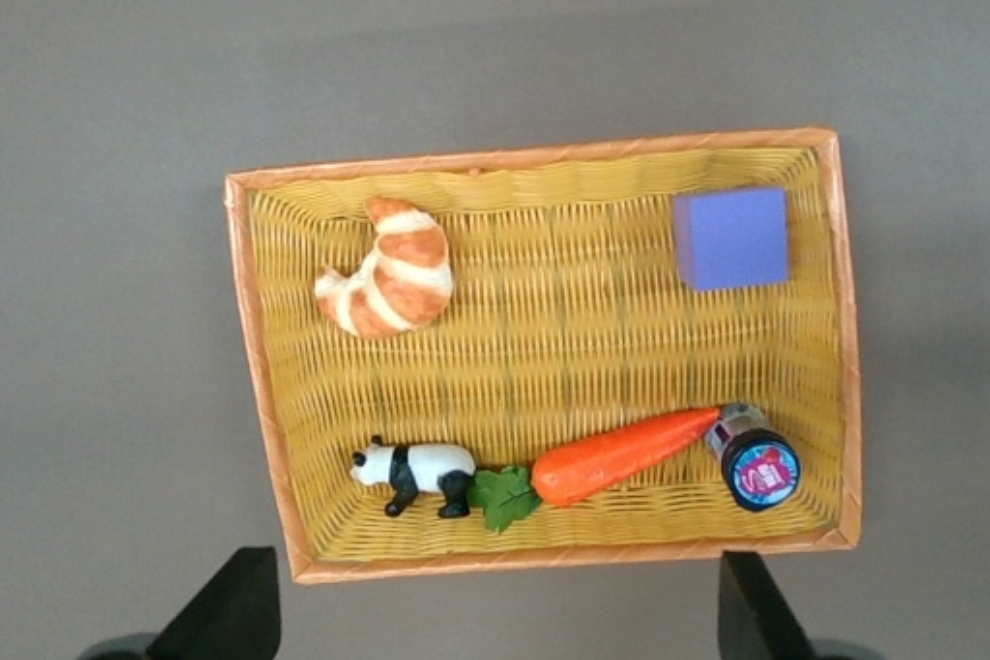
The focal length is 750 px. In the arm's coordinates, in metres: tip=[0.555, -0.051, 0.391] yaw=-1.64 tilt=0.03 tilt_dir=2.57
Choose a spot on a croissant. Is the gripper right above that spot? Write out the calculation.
Croissant: at (399, 289)
Where the gripper would land: (539, 337)
Offset right in the picture ≈ -0.092 m
Offset up in the picture ≈ 0.041 m
Picture right, in the arm's axes = (cos(yaw), sin(yaw)) = (cos(-1.64), sin(-1.64)) = (-0.069, -0.998)
Picture up, in the arm's axes = (-sin(yaw), cos(yaw)) = (0.998, -0.069)
Move = offset right × picture right + offset up × picture up = -0.092 × (-0.069, -0.998) + 0.041 × (0.998, -0.069) = (0.047, 0.089) m
Target = tip + move = (0.555, -0.051) + (0.047, 0.089) = (0.602, 0.038) m
Distance to move = √(0.047² + 0.089²) = 0.101 m
Lined up (within 0.02 m)? 0.101 ≥ 0.02, so no
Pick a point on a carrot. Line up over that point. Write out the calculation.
Carrot: at (575, 469)
Where the gripper would land: (539, 337)
Offset right in the picture ≈ 0.024 m
Offset up in the picture ≈ -0.091 m
Picture right, in the arm's axes = (cos(yaw), sin(yaw)) = (cos(-1.64), sin(-1.64)) = (-0.069, -0.998)
Picture up, in the arm's axes = (-sin(yaw), cos(yaw)) = (0.998, -0.069)
Move = offset right × picture right + offset up × picture up = 0.024 × (-0.069, -0.998) + (-0.091) × (0.998, -0.069) = (-0.092, -0.018) m
Target = tip + move = (0.555, -0.051) + (-0.092, -0.018) = (0.463, -0.069) m
Distance to move = √((-0.092)² + (-0.018)²) = 0.094 m
Lined up to begin with (within 0.02 m)? 0.094 ≥ 0.02, so no
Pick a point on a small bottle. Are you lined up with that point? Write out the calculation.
Small bottle: at (760, 467)
Where the gripper would land: (539, 337)
Offset right in the picture ≈ 0.141 m
Offset up in the picture ≈ -0.073 m
Picture right, in the arm's axes = (cos(yaw), sin(yaw)) = (cos(-1.64), sin(-1.64)) = (-0.069, -0.998)
Picture up, in the arm's axes = (-sin(yaw), cos(yaw)) = (0.998, -0.069)
Move = offset right × picture right + offset up × picture up = 0.141 × (-0.069, -0.998) + (-0.073) × (0.998, -0.069) = (-0.083, -0.136) m
Target = tip + move = (0.555, -0.051) + (-0.083, -0.136) = (0.472, -0.187) m
Distance to move = √((-0.083)² + (-0.136)²) = 0.159 m
Lined up (within 0.02 m)? 0.159 ≥ 0.02, so no
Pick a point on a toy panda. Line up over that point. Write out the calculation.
Toy panda: at (434, 467)
Where the gripper would land: (539, 337)
Offset right in the picture ≈ -0.077 m
Offset up in the picture ≈ -0.090 m
Picture right, in the arm's axes = (cos(yaw), sin(yaw)) = (cos(-1.64), sin(-1.64)) = (-0.069, -0.998)
Picture up, in the arm's axes = (-sin(yaw), cos(yaw)) = (0.998, -0.069)
Move = offset right × picture right + offset up × picture up = -0.077 × (-0.069, -0.998) + (-0.090) × (0.998, -0.069) = (-0.085, 0.083) m
Target = tip + move = (0.555, -0.051) + (-0.085, 0.083) = (0.470, 0.032) m
Distance to move = √((-0.085)² + 0.083²) = 0.119 m
Lined up to begin with (within 0.02 m)? 0.119 ≥ 0.02, so no
